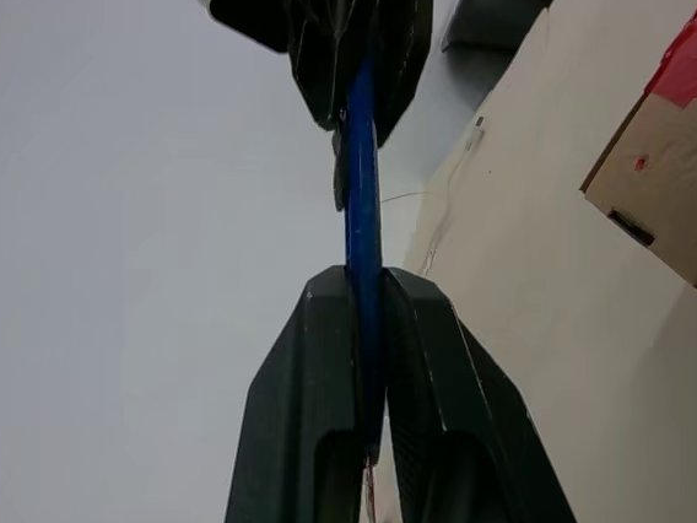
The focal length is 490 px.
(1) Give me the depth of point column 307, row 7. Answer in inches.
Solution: Approx. 4.7 inches
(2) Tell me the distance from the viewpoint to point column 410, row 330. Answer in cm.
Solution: Approx. 7.4 centimetres
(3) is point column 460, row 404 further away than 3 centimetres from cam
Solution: Yes
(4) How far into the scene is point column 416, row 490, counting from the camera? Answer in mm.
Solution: Approx. 67 millimetres
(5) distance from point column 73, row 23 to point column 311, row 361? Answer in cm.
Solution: Approx. 90.7 centimetres
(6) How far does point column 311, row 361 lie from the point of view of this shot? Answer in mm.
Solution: Approx. 67 millimetres
